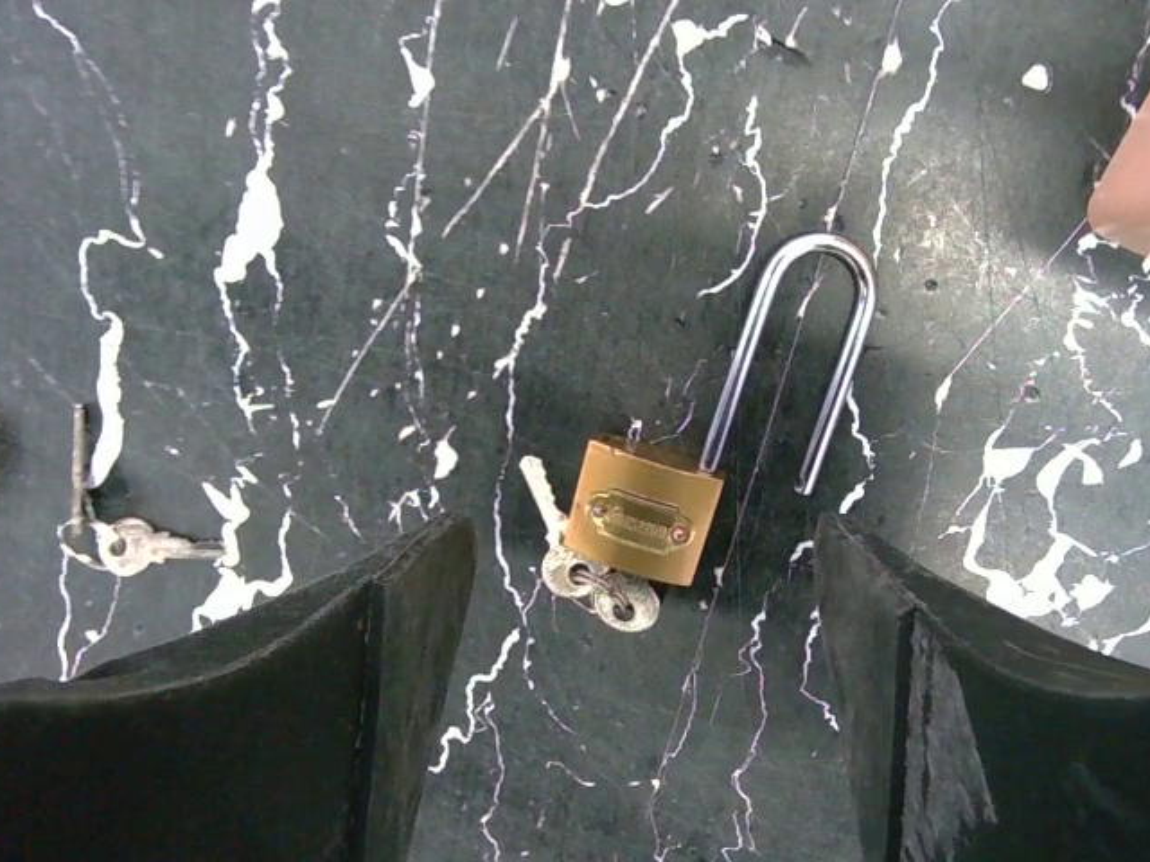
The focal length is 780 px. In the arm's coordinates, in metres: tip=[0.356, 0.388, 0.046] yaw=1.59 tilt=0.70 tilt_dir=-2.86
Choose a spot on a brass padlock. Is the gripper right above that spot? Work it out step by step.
Brass padlock: at (649, 489)
Going straight down, the gripper lands at: (658, 507)
Offset right in the image ≈ -0.002 m
Offset up in the image ≈ 0.004 m
Image right, in the arm's axes = (cos(yaw), sin(yaw)) = (cos(1.59), sin(1.59)) = (-0.019, 1.000)
Image up, in the arm's axes = (-sin(yaw), cos(yaw)) = (-1.000, -0.019)
Move = offset right · image right + offset up · image up = -0.002 · (-0.019, 1.000) + 0.004 · (-1.000, -0.019) = (-0.004, -0.002) m
Goal = tip + move = (0.356, 0.388) + (-0.004, -0.002) = (0.352, 0.386) m
Distance to move = √((-0.004)² + (-0.002)²) = 0.004 m
Lined up (within 0.02 m)? 0.004 < 0.02, so yes
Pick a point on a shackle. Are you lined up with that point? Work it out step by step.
Shackle: at (814, 243)
Going straight down, the gripper lands at: (658, 507)
Offset right in the image ≈ 0.031 m
Offset up in the image ≈ 0.054 m
Image right, in the arm's axes = (cos(yaw), sin(yaw)) = (cos(1.59), sin(1.59)) = (-0.019, 1.000)
Image up, in the arm's axes = (-sin(yaw), cos(yaw)) = (-1.000, -0.019)
Move = offset right · image right + offset up · image up = 0.031 · (-0.019, 1.000) + 0.054 · (-1.000, -0.019) = (-0.055, 0.030) m
Goal = tip + move = (0.356, 0.388) + (-0.055, 0.030) = (0.301, 0.418) m
Distance to move = √((-0.055)² + 0.030²) = 0.063 m
Lined up (within 0.02 m)? 0.063 ≥ 0.02, so no
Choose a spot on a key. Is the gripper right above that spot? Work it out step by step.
Key: at (137, 546)
Going straight down, the gripper lands at: (658, 507)
Offset right in the image ≈ -0.141 m
Offset up in the image ≈ -0.020 m
Image right, in the arm's axes = (cos(yaw), sin(yaw)) = (cos(1.59), sin(1.59)) = (-0.019, 1.000)
Image up, in the arm's axes = (-sin(yaw), cos(yaw)) = (-1.000, -0.019)
Move = offset right · image right + offset up · image up = -0.141 · (-0.019, 1.000) + (-0.020) · (-1.000, -0.019) = (0.023, -0.141) m
Goal = tip + move = (0.356, 0.388) + (0.023, -0.141) = (0.379, 0.247) m
Distance to move = √(0.023² + (-0.141)²) = 0.143 m
Lined up (within 0.02 m)? 0.143 ≥ 0.02, so no
